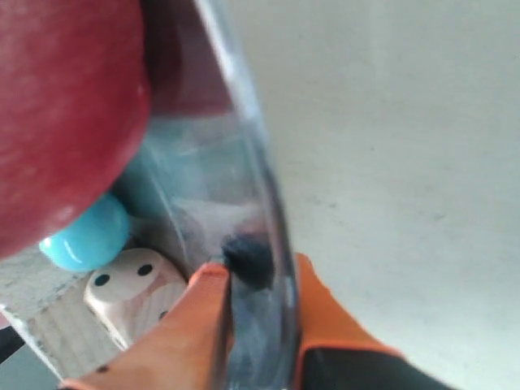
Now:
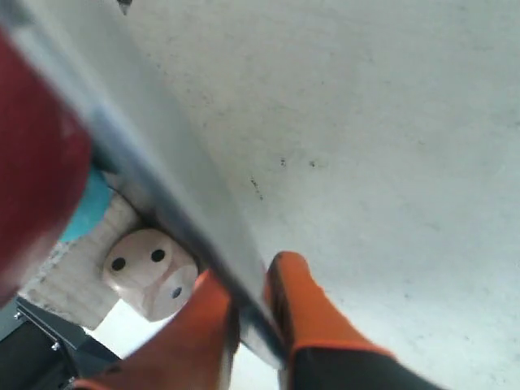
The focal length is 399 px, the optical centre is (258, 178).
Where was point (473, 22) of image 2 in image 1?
[279, 150]
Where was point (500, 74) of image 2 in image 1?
[300, 177]
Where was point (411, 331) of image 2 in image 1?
hidden
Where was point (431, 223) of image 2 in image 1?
hidden
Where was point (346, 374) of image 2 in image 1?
on the gripper
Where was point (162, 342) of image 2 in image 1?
on the gripper
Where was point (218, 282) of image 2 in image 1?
on the gripper
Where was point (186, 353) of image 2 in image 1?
on the gripper
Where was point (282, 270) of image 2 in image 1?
on the gripper
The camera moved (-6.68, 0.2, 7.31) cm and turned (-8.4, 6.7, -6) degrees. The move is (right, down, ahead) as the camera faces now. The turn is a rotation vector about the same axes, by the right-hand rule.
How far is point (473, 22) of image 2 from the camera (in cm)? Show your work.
Match in image 1: (279, 150)
Lens distortion: small
Without the rotation = (279, 150) rotated by (8.4, -6.7, 6) degrees = (238, 90)
Disparity in x = 238 − 473 = -235 px
Pixels from centre = 238 − 258 = -20 px
Depth = (focal length × move right − pixels from centre × move ahead) ÷ disparity = (399 × (-6.68) − (-20) × 7.31) ÷ (-235) = (-2665.32 − (-146.2)) ÷ (-235) = -2519.12 ÷ (-235) = 10.7 cm
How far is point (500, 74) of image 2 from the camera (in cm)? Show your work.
Match in image 1: (300, 177)
Lens distortion: small
Without the rotation = (300, 177) rotated by (8.4, -6.7, 6) degrees = (256, 120)
Disparity in x = 256 − 500 = -244 px
Pixels from centre = 256 − 258 = -2 px
Depth = (focal length × move right − pixels from centre × move ahead) ÷ disparity = (399 × (-6.68) − (-2) × 7.31) ÷ (-244) = (-2665.32 − (-14.62)) ÷ (-244) = -2650.7 ÷ (-244) = 10.9 cm
